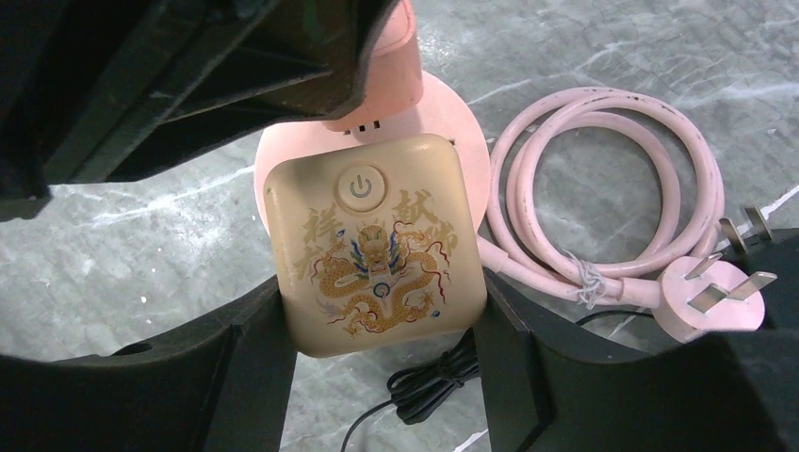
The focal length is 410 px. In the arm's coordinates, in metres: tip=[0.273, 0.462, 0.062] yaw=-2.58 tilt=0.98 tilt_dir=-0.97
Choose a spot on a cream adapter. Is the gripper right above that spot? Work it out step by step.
Cream adapter: pixel (377, 245)
Where the gripper would land: (391, 275)
Offset right in the image ≈ 0.001 m
Offset up in the image ≈ 0.009 m
Image right, in the arm's axes = (cos(yaw), sin(yaw)) = (cos(-2.58), sin(-2.58)) = (-0.846, -0.533)
Image up, in the arm's axes = (-sin(yaw), cos(yaw)) = (0.533, -0.846)
Move = offset right · image right + offset up · image up = 0.001 · (-0.846, -0.533) + 0.009 · (0.533, -0.846) = (0.004, -0.008) m
Target = tip + move = (0.273, 0.462) + (0.004, -0.008) = (0.277, 0.454) m
Distance to move = √(0.004² + (-0.008)²) = 0.009 m
Lined up (within 0.02 m)? 0.009 < 0.02, so yes
